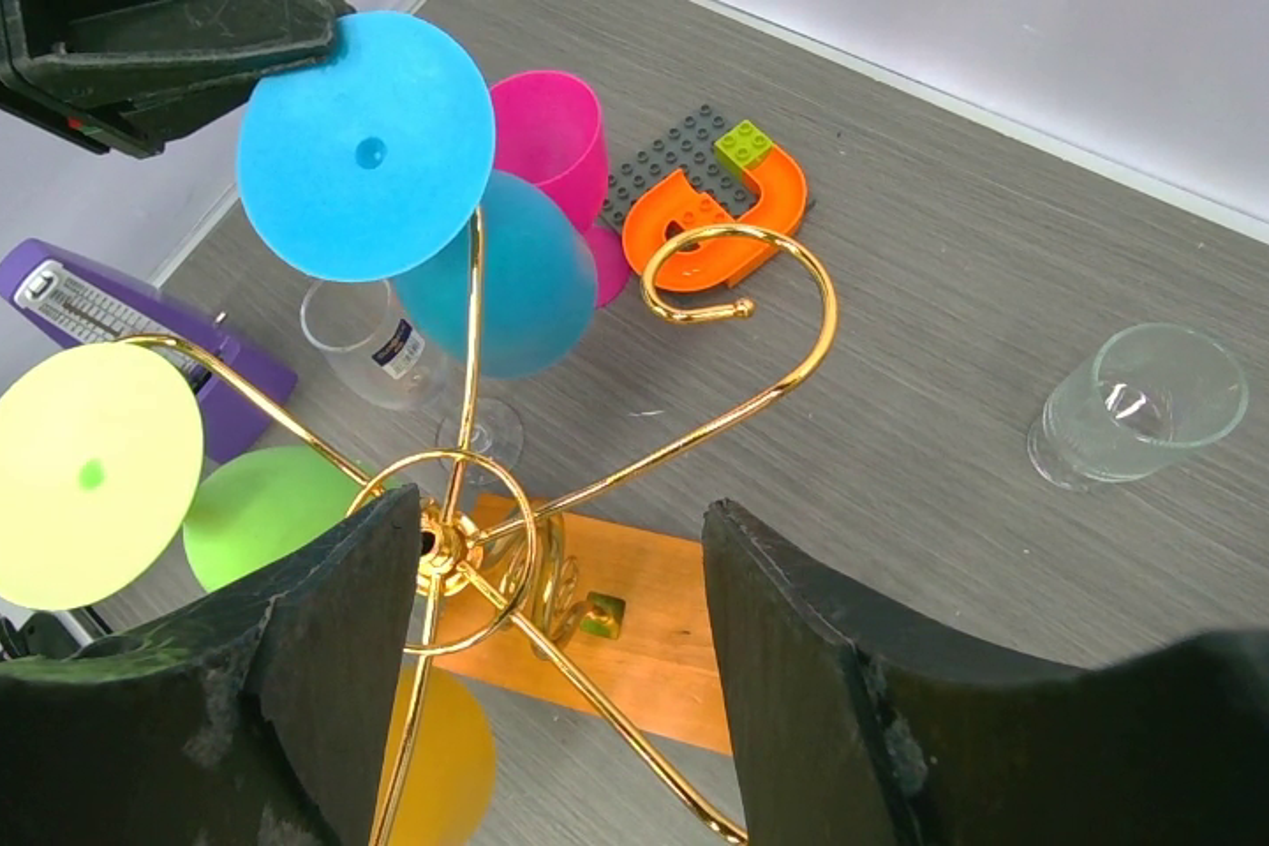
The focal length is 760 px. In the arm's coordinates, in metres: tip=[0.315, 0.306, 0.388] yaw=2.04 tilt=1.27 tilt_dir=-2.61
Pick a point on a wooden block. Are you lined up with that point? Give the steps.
Wooden block: pixel (651, 668)
Going straight down, the gripper lands at: (681, 663)
Offset right in the image ≈ -0.019 m
Offset up in the image ≈ -0.003 m
Image right, in the arm's axes = (cos(yaw), sin(yaw)) = (cos(2.04), sin(2.04)) = (-0.452, 0.892)
Image up, in the arm's axes = (-sin(yaw), cos(yaw)) = (-0.892, -0.452)
Move = offset right * image right + offset up * image up = -0.019 * (-0.452, 0.892) + (-0.003) * (-0.892, -0.452) = (0.011, -0.016) m
New position = tip + move = (0.315, 0.306) + (0.011, -0.016) = (0.326, 0.290) m
Length of the move = sqrt(0.011^2 + (-0.016)^2) = 0.019 m
Lined up (within 0.02 m)? 0.019 < 0.02, so yes
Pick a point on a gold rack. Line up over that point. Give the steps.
Gold rack: pixel (453, 568)
Going straight down, the gripper lands at: (681, 663)
Offset right in the image ≈ -0.042 m
Offset up in the image ≈ 0.002 m
Image right, in the arm's axes = (cos(yaw), sin(yaw)) = (cos(2.04), sin(2.04)) = (-0.452, 0.892)
Image up, in the arm's axes = (-sin(yaw), cos(yaw)) = (-0.892, -0.452)
Move = offset right * image right + offset up * image up = -0.042 * (-0.452, 0.892) + 0.002 * (-0.892, -0.452) = (0.017, -0.038) m
New position = tip + move = (0.315, 0.306) + (0.017, -0.038) = (0.332, 0.268) m
Length of the move = sqrt(0.017^2 + (-0.038)^2) = 0.042 m
Lined up before the move (within 0.02 m)? 0.042 >= 0.02, so no
